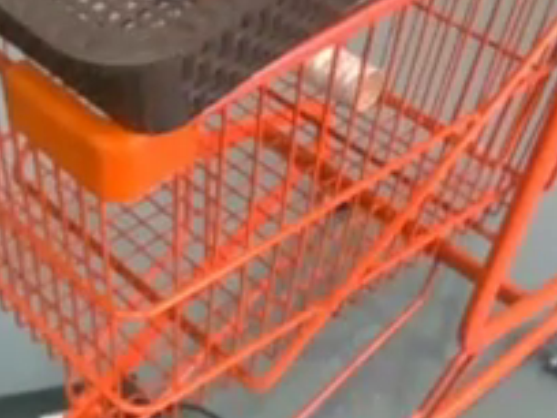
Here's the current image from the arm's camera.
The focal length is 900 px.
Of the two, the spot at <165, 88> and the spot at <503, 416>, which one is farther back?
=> The spot at <503, 416>.
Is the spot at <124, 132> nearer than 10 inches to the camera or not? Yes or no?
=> No.
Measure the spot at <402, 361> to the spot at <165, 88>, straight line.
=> Roughly 36.6 inches.
